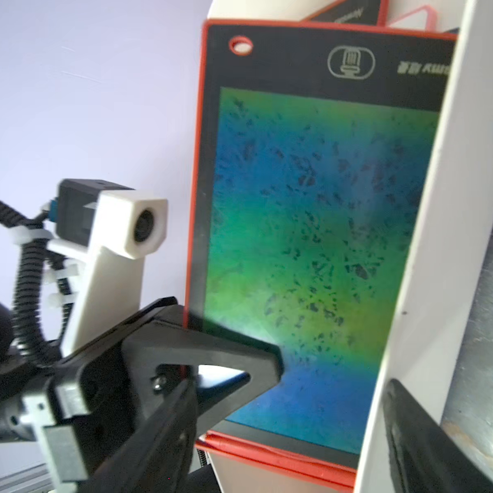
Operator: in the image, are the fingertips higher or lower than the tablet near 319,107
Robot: lower
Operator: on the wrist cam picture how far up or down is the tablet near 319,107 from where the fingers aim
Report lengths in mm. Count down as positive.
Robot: -82
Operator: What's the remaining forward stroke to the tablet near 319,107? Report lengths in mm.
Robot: 67
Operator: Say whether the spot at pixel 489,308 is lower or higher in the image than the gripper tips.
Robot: higher
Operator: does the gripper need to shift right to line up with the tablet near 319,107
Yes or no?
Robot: yes
